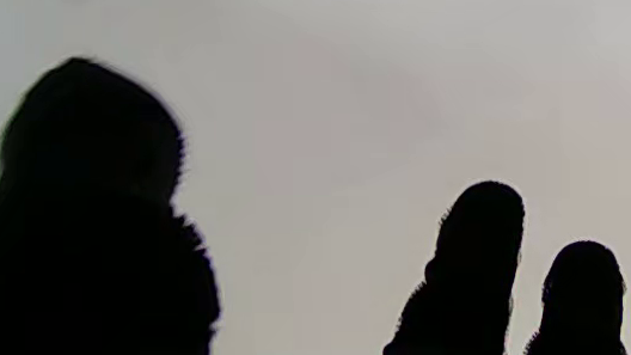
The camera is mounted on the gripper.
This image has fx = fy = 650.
(1) Work out whether pixel (129, 6) or pixel (356, 191) is the more distant one.
Solution: pixel (129, 6)
(2) How far into the scene is pixel (308, 289), counting from the camera? Report lengths in centimetres. Round it.
Solution: 38
(3) Depth to pixel (292, 313), please. Report lengths in centimetres. Round it.
Solution: 38
(4) What's the distance to pixel (329, 4) from the camera position? Report lengths in centimetres. Round it.
Solution: 39
(5) What is the depth value of pixel (295, 87)? Report lengths in centimetres. Round it.
Solution: 39
